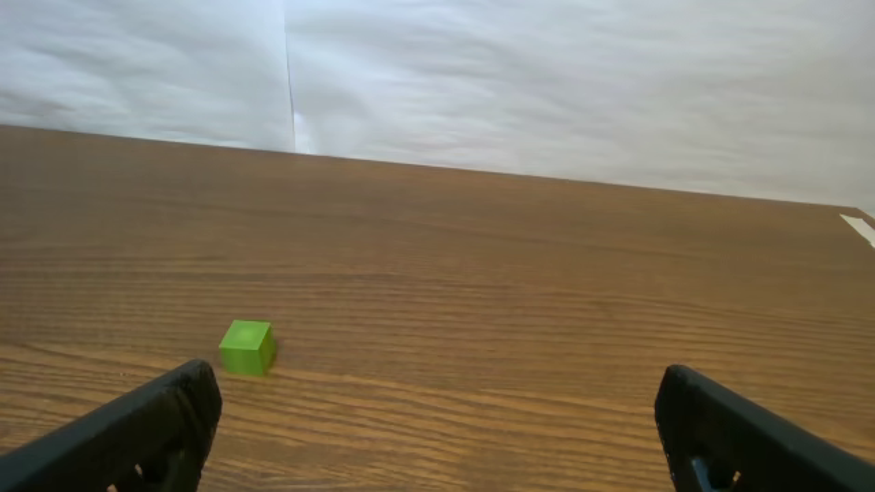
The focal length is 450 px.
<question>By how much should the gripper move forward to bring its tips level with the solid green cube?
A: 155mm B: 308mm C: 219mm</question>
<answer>A</answer>
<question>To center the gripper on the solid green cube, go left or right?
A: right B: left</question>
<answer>B</answer>
